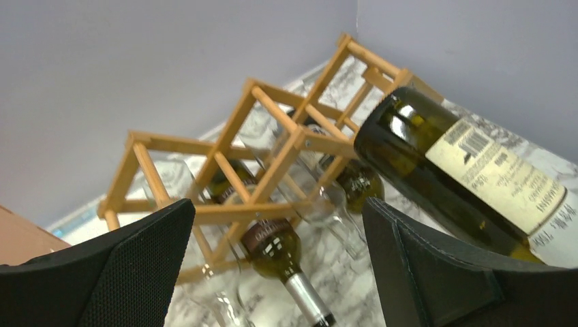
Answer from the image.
(1) For alignment with the wine rack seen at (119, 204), is a rightward move of the end effector required?
(A) No (B) Yes
Solution: (A) No
(2) On which side, left or right, of the fingers is the brown label seen at (266, 227)?
(A) right (B) left
Solution: (B) left
(3) How far is the bottle seen at (506, 209) from the end of the gripper fingers?
(A) 148 mm (B) 83 mm (C) 474 mm (D) 265 mm
Solution: (A) 148 mm
(4) How far does the camera sit from the brown label seen at (266, 227)?
(A) 377 mm (B) 791 mm
Solution: (A) 377 mm
(5) What distance along the pointing axis separates the jaws from the wine rack?
(A) 62 mm (B) 414 mm (C) 117 mm (D) 220 mm
Solution: (C) 117 mm
